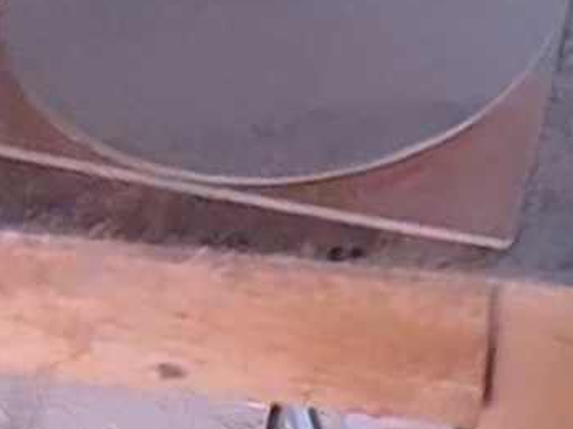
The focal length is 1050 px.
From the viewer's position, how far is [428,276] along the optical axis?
76.2 cm

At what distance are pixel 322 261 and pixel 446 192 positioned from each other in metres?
0.106

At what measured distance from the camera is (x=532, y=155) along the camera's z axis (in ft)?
2.626

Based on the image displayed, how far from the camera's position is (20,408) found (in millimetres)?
1641

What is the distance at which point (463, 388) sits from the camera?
88.5 centimetres

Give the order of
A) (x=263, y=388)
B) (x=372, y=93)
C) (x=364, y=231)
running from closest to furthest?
(x=364, y=231) < (x=372, y=93) < (x=263, y=388)

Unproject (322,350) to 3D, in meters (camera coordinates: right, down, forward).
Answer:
(0.031, 0.113, 0.876)

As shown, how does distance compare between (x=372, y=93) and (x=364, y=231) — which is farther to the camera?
(x=372, y=93)

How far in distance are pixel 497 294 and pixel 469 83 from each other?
0.182 m

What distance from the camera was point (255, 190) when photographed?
808 mm

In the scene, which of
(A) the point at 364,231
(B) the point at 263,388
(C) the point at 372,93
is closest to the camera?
(A) the point at 364,231

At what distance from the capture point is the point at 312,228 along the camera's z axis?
2.542 feet

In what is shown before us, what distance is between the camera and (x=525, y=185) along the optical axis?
30.96 inches

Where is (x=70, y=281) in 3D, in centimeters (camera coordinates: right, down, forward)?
(-17.8, 5.5, 88.0)

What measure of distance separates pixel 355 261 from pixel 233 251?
93 millimetres

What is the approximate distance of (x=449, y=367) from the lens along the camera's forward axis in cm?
85.3

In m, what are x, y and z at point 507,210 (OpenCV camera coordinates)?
(0.165, -0.003, 0.774)

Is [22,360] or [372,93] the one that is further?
[22,360]

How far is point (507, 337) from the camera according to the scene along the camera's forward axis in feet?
2.718

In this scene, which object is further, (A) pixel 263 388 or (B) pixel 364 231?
(A) pixel 263 388

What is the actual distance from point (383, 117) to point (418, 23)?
0.343 feet

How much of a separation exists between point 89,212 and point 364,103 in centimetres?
23.5

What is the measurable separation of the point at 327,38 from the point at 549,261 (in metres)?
0.277
